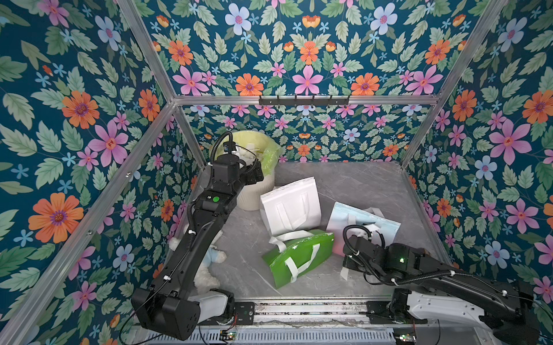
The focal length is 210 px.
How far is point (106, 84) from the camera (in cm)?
64.1
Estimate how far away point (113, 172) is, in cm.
66.4
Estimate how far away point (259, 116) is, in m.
1.03
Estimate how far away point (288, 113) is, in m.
1.03
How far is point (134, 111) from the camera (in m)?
0.76
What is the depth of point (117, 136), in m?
0.68
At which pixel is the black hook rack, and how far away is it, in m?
(278, 102), 0.935 m
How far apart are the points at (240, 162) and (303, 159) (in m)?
0.71
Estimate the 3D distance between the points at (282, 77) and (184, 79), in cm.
41.4
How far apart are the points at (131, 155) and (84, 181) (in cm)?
16.9
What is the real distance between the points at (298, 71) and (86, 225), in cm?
85.7
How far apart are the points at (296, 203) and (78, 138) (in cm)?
67.7
